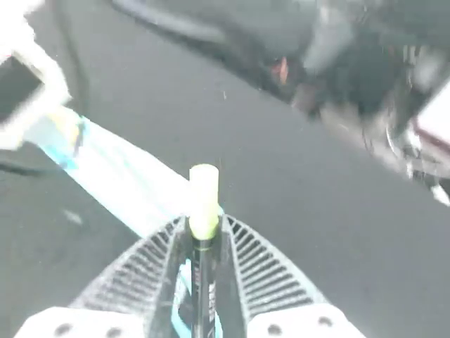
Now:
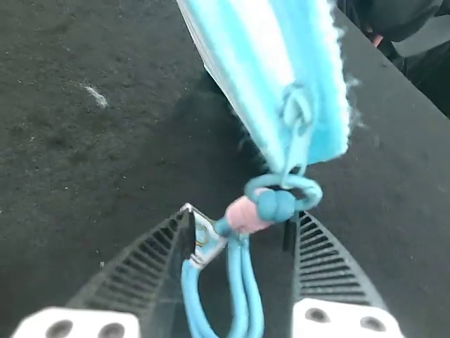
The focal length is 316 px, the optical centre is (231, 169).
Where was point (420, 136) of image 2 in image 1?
[304, 148]
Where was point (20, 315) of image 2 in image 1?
out of view
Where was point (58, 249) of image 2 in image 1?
hidden
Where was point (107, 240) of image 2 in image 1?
hidden
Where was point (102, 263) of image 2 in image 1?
hidden
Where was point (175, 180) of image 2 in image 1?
hidden
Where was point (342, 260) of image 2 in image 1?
on the gripper
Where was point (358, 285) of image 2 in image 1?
on the gripper
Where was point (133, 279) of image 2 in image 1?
on the gripper
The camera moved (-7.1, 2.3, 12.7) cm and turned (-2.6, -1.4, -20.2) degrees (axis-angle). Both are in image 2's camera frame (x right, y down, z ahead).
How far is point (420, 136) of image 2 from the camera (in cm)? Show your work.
In image 1: (304, 148)
Lens distortion: small
With the camera's turn undone = (304, 148) rotated by (2.6, 1.4, 20.2) degrees = (317, 162)
Parallax in x = 317 - 420 = -103 px
Pixels from centre = 317 - 231 = 86 px
Depth = (focal length * move right - pixels from centre * move ahead) / parallax = (316 * (-7.1) - 86 * 12.7) / (-103) = (-2243.6 - 1092.2) / (-103) = -3335.8 / (-103) = 32.4 cm
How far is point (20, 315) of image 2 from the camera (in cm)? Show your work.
In image 1: out of view, so can't triangulate
Depth by eye: about 16.6 cm
